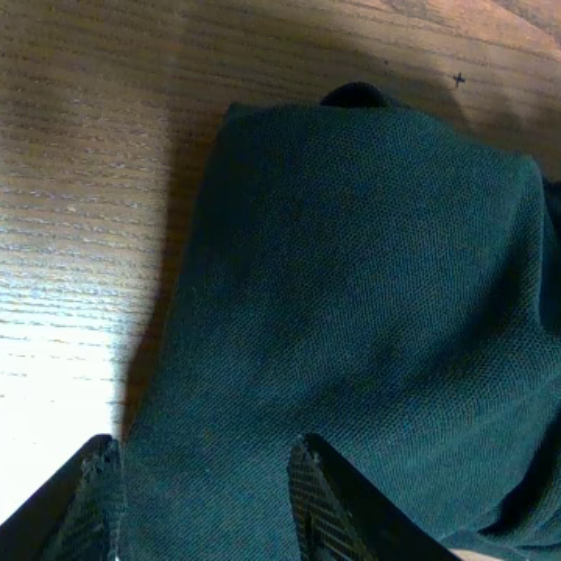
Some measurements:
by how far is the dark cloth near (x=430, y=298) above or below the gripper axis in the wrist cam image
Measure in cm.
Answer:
up 0.9
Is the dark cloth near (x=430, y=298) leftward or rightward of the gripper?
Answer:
right
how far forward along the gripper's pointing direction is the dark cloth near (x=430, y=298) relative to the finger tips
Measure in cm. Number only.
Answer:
4.8
